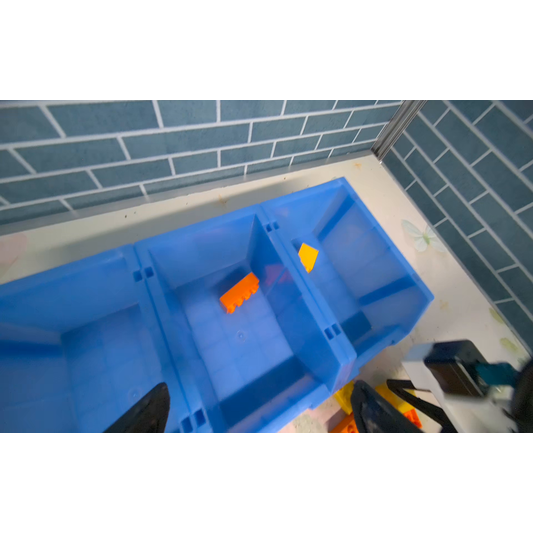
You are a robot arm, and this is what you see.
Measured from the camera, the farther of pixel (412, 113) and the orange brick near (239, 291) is pixel (412, 113).
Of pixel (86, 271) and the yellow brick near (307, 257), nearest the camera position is pixel (86, 271).
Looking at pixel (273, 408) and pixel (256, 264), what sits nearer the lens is pixel (273, 408).
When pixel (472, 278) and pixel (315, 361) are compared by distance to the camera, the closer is pixel (315, 361).
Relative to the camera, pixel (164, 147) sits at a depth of 11.9in.
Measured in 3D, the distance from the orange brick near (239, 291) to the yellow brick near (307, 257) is 5.4in.
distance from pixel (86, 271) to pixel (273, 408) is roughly 9.9in
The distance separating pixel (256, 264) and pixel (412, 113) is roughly 21.9in.
